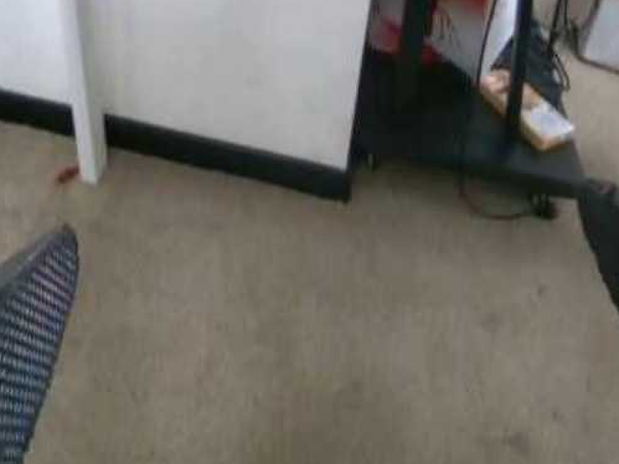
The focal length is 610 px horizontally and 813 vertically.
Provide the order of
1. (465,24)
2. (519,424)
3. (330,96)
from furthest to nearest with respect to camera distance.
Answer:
1. (465,24)
2. (330,96)
3. (519,424)

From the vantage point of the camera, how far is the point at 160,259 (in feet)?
3.00

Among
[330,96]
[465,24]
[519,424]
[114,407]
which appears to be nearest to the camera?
[114,407]

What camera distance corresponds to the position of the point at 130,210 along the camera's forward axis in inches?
38.09

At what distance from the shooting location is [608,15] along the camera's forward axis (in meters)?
1.45

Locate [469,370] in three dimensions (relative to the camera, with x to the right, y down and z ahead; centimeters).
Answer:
(22.7, 14.7, 88.1)

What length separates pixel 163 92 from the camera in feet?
3.26

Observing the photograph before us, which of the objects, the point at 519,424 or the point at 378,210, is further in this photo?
the point at 378,210

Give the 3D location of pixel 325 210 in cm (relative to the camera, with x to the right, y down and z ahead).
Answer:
(2.8, -2.7, 103.8)

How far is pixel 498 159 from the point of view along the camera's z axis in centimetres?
107.6

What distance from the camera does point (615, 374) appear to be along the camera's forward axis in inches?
36.28

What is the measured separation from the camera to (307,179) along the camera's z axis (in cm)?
104.2

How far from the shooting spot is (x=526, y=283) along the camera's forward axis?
1.00 metres

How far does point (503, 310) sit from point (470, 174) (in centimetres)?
20.5

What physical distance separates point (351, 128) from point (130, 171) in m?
0.38

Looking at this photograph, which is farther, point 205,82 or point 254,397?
point 205,82

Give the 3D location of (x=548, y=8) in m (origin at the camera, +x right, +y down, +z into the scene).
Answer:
(0.649, -0.455, 1.638)

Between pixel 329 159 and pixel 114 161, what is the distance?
374mm

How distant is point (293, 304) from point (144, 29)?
0.41 m

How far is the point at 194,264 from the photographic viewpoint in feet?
3.02

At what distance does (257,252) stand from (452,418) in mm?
339

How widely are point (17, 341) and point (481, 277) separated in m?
0.96

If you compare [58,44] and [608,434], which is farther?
[58,44]
